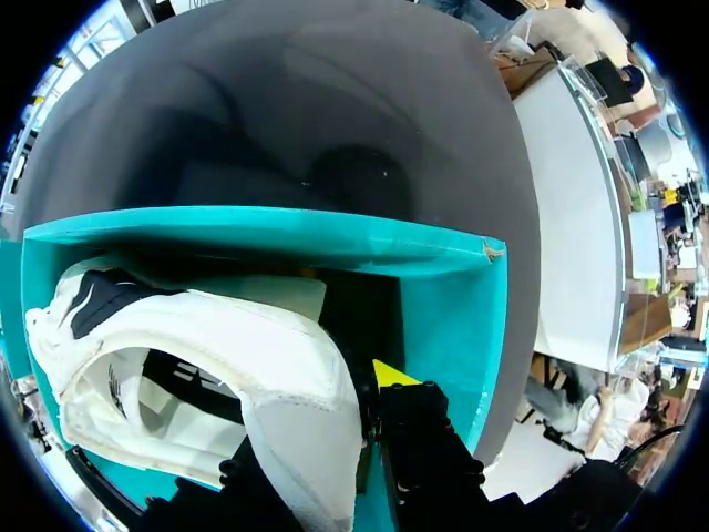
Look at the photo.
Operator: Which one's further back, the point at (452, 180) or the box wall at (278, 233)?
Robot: the point at (452, 180)
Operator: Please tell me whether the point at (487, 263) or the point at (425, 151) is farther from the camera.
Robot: the point at (425, 151)
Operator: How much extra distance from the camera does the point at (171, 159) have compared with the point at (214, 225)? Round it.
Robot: 12 cm
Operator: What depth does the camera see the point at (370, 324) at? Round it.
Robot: 21 cm
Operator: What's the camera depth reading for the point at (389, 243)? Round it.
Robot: 8 cm
